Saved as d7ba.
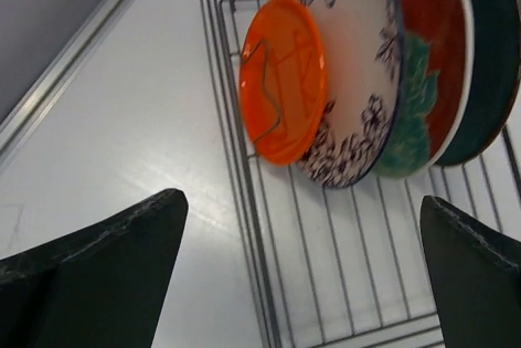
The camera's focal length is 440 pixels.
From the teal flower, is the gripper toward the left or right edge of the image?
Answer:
left
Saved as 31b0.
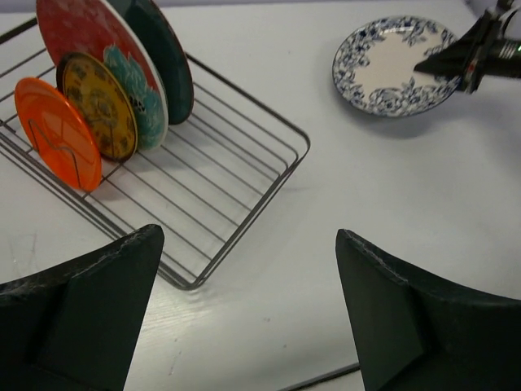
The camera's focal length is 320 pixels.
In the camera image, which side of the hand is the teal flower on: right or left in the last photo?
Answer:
left
